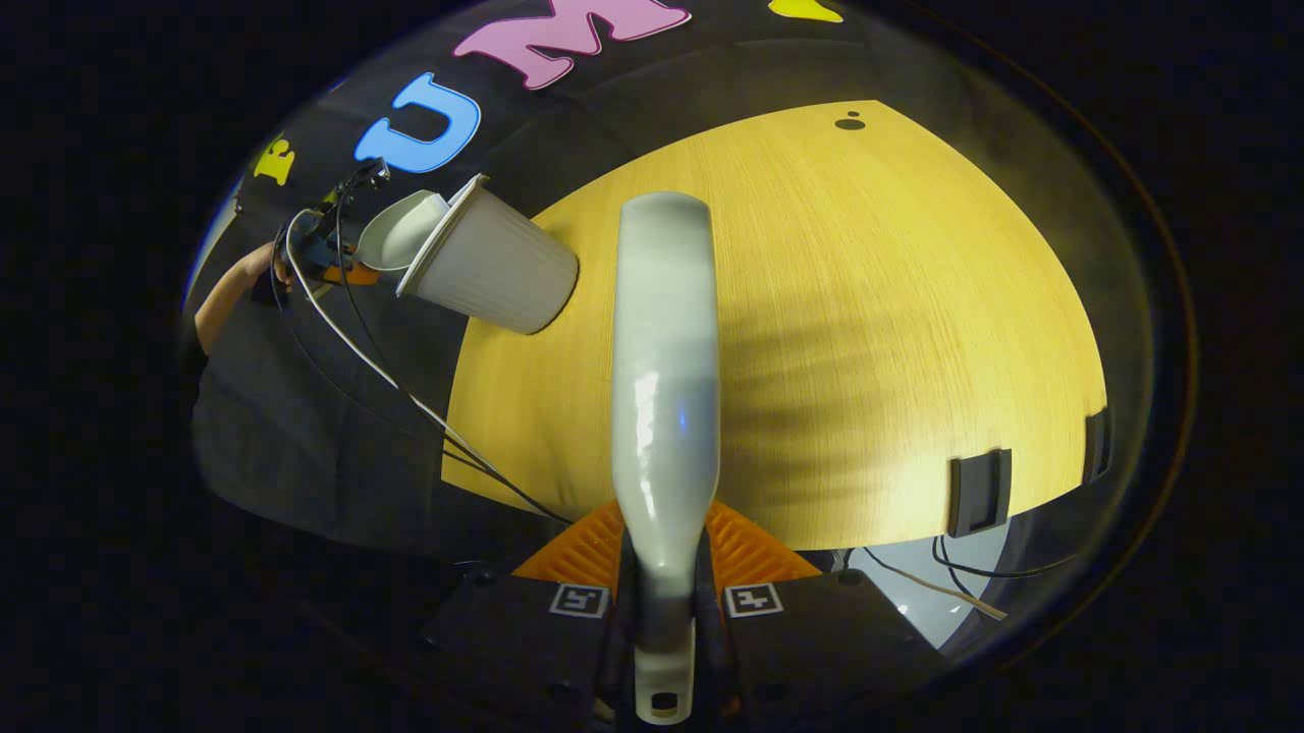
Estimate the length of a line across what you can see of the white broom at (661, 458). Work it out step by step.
True span ≈ 3.4 cm
Endpoints: (611, 458), (719, 458)
Apparent span = 719 - 611 = 108 px
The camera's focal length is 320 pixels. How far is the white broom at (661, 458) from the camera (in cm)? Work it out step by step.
Distance = focal length × true span / apparent span = 320 × 3.4 / 108 = 10.1 cm
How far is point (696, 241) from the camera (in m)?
0.099
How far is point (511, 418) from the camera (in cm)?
52.6
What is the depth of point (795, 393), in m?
0.282
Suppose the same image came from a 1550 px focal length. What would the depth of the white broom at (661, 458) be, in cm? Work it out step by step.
Distance = focal length × true span / apparent span = 1550 × 3.4 / 108 = 48.8 cm
